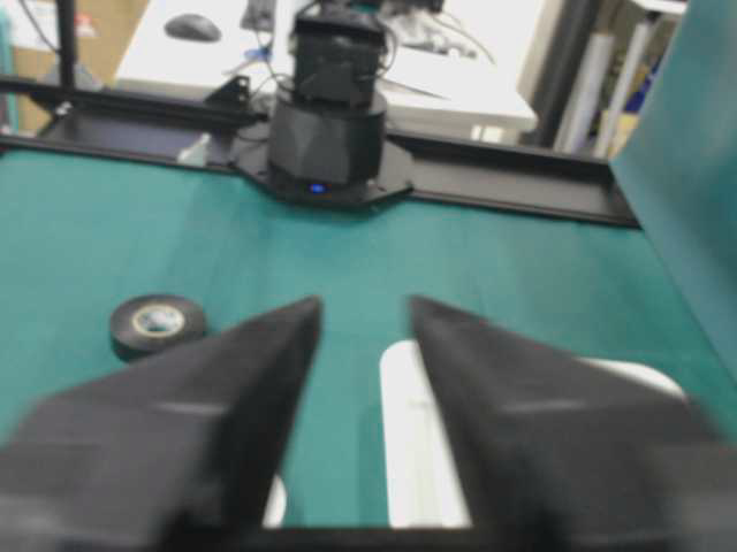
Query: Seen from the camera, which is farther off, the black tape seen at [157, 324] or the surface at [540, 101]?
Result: the surface at [540, 101]
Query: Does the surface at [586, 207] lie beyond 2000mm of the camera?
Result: no
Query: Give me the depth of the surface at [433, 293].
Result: 672mm
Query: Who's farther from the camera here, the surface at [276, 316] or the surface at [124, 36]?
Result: the surface at [124, 36]
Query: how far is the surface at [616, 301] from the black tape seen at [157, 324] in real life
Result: 424mm
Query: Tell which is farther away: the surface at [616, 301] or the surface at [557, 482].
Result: the surface at [616, 301]
